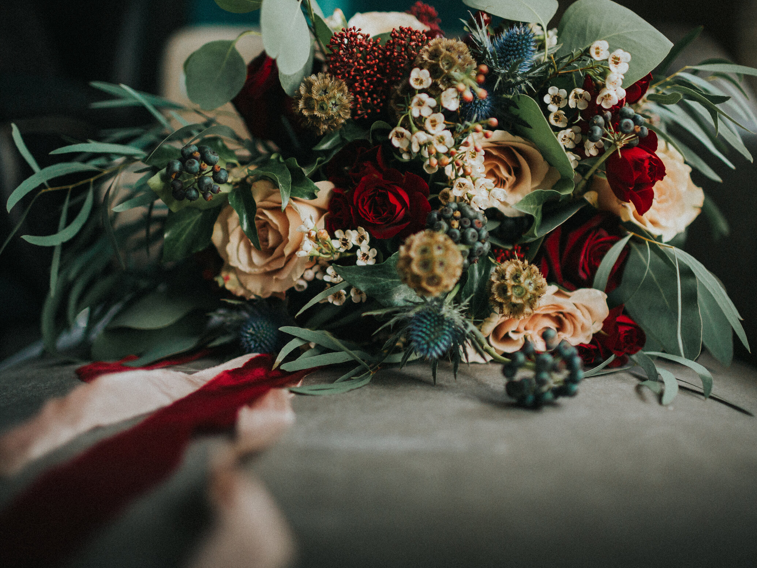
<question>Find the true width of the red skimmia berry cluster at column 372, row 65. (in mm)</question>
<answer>60mm.</answer>
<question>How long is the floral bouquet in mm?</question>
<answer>484mm.</answer>
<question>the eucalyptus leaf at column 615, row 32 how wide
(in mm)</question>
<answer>50mm.</answer>
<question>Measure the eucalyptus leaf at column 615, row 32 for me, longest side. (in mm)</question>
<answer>71mm.</answer>
